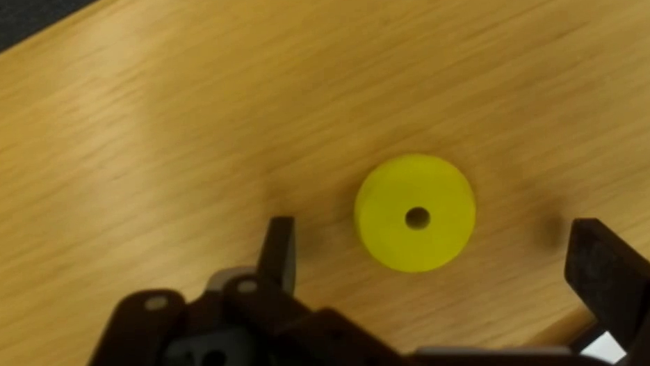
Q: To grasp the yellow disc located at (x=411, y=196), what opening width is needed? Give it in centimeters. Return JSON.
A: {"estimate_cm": 3.5}
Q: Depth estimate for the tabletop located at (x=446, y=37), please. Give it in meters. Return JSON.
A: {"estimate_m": 0.148}
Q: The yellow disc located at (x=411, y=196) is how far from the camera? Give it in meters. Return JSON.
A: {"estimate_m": 0.147}
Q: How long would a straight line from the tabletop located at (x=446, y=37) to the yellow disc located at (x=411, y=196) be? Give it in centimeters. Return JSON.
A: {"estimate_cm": 4.7}
